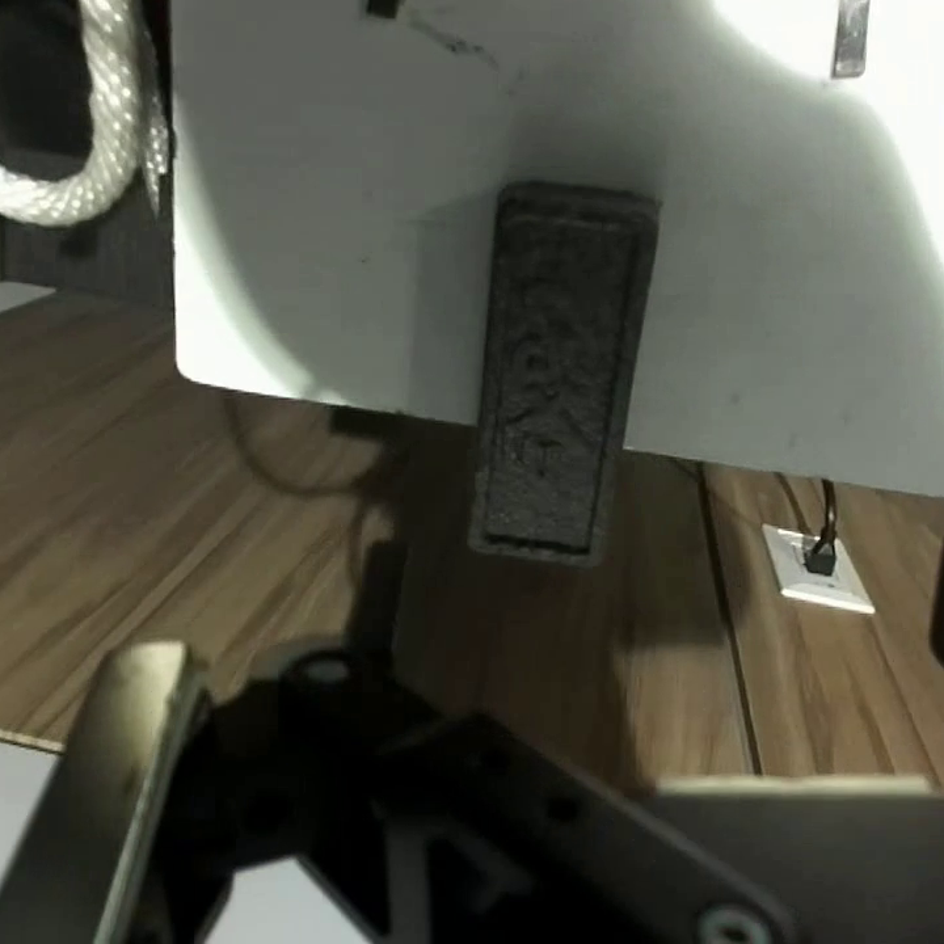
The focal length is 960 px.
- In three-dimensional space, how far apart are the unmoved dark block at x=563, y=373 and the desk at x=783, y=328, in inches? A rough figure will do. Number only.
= 3
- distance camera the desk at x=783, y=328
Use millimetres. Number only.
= 324
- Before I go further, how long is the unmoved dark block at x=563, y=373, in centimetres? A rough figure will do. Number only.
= 13
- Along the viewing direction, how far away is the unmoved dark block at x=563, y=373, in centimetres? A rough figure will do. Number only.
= 32
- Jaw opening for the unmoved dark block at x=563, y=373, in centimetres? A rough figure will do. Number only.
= 5
